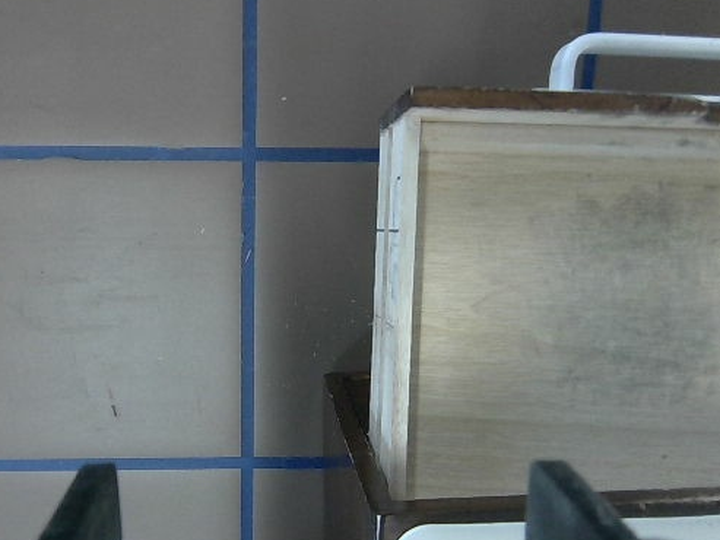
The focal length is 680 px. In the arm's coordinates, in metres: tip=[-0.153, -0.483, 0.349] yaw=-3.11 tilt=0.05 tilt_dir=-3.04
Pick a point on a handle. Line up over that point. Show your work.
Handle: at (595, 43)
Going straight down, the gripper lands at: (278, 260)
Error right in the picture ≈ 0.154 m
Error up in the picture ≈ 0.126 m
Picture right, in the arm's axes = (cos(yaw), sin(yaw)) = (cos(-3.11), sin(-3.11)) = (-1.000, -0.032)
Picture up, in the arm's axes = (-sin(yaw), cos(yaw)) = (0.032, -1.000)
Move = error right × picture right + error up × picture up = 0.154 × (-1.000, -0.032) + 0.126 × (0.032, -1.000) = (-0.150, -0.131) m
Target = tip + move = (-0.153, -0.483) + (-0.150, -0.131) = (-0.303, -0.614) m
Distance to move = √((-0.150)² + (-0.131)²) = 0.199 m
Lined up to begin with (within 0.02 m)? 0.199 ≥ 0.02, so no
